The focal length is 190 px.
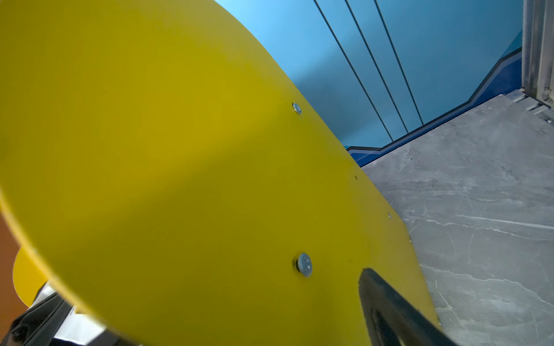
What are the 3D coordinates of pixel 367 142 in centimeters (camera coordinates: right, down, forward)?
(26.4, -6.4, 52.7)

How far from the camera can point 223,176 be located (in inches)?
3.42

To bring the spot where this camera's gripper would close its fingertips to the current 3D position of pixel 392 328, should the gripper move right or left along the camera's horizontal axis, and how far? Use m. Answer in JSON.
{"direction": "right", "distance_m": 0.046}

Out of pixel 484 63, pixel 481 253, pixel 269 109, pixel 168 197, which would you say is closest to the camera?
pixel 168 197

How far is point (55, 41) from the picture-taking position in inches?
2.25

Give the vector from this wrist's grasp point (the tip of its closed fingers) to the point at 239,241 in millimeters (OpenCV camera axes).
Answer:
(-12, -22, -14)

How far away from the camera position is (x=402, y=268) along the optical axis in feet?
0.880

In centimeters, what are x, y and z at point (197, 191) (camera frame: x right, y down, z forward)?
(-2.8, 0.8, 7.5)

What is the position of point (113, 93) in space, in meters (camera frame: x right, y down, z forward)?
(-0.052, -0.023, 0.064)

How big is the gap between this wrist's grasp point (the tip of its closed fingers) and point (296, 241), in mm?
24

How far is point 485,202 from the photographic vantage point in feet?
1.173

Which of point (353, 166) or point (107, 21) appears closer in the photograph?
point (107, 21)

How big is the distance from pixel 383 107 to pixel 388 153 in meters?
0.138

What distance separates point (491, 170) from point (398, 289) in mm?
343

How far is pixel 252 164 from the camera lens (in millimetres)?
105

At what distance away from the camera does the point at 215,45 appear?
0.391 feet

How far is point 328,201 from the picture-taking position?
16.0 centimetres

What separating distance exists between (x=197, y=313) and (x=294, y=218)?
6.8cm

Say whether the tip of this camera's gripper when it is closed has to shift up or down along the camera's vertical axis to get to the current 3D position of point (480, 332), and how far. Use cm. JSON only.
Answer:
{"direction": "down", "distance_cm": 18.5}

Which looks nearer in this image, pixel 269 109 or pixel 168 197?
pixel 168 197

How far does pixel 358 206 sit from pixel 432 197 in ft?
1.044

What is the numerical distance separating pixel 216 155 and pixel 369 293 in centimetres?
8.9

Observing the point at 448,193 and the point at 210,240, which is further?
the point at 448,193

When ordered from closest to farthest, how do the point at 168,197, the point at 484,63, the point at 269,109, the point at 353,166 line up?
the point at 168,197 < the point at 269,109 < the point at 353,166 < the point at 484,63

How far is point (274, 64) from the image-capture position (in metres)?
0.187

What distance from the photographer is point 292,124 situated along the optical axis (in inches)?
6.40

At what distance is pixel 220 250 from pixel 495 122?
598 mm
